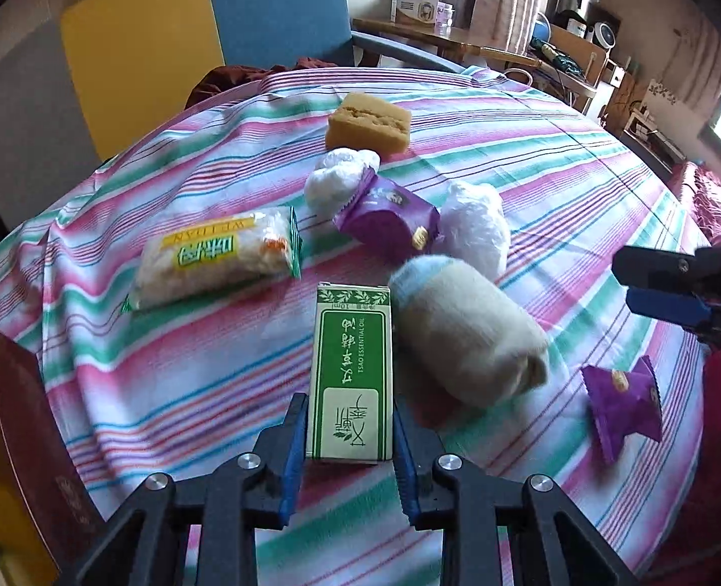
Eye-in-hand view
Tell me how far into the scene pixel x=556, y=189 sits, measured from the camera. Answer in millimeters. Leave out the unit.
264
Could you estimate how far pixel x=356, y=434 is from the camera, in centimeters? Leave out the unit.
9.7
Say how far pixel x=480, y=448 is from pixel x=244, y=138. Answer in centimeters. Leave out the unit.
29.1
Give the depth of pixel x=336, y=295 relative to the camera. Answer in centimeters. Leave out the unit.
12.6
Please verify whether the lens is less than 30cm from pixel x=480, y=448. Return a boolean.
True
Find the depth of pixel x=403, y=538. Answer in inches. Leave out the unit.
3.9
